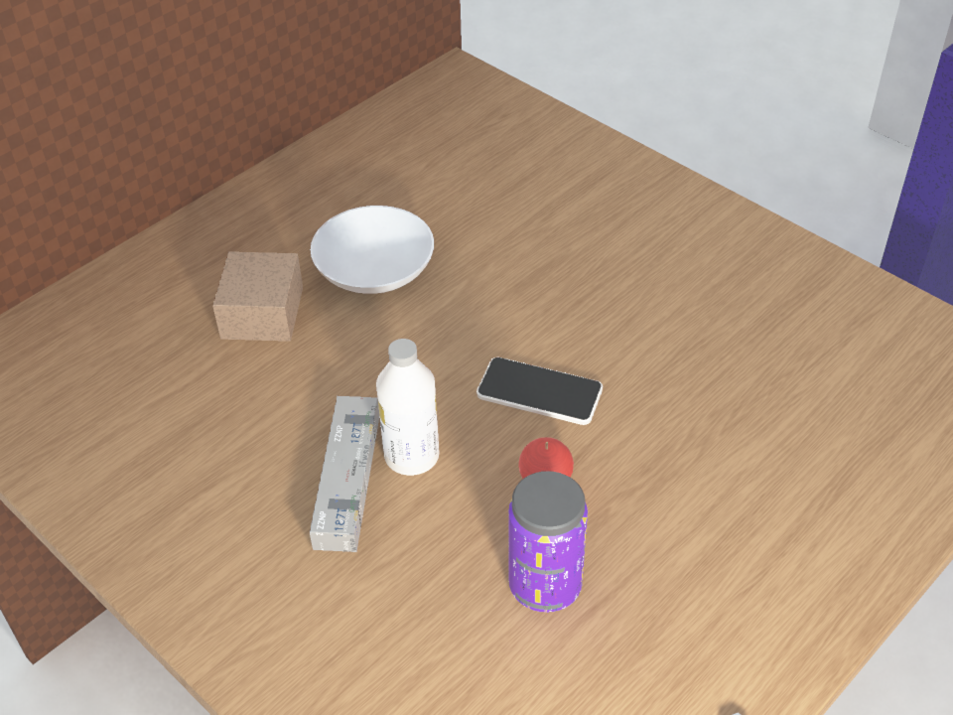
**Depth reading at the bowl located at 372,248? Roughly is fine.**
170 centimeters

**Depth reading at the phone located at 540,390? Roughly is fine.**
151 centimeters

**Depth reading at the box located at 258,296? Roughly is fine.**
156 centimeters

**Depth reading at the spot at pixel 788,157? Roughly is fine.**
293 centimeters

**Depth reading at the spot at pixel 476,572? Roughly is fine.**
135 centimeters

